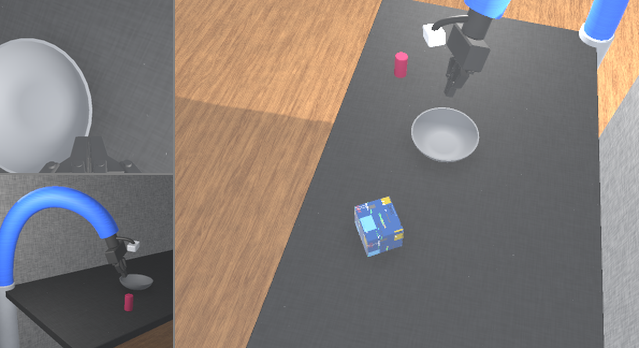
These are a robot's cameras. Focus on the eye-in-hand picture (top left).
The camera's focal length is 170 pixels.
1. Going 3.7 cm along the direction the fingers point: short of the bowl still?
Yes
2. Estimate the left/right move needed to align the gripper with the bowl. I need it in cm.
Left 7.4 cm
